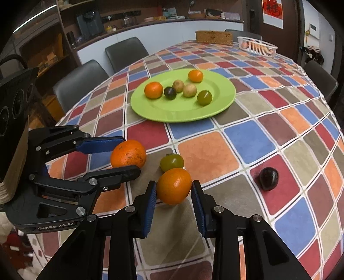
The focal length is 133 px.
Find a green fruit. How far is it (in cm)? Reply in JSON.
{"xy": [172, 161], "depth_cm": 14.8}
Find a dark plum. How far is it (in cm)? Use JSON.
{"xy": [269, 176], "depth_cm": 11.9}
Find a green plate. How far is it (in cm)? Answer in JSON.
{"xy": [223, 94], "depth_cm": 22.7}
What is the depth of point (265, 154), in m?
0.157
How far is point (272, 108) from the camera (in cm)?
21.1
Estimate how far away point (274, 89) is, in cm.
25.6
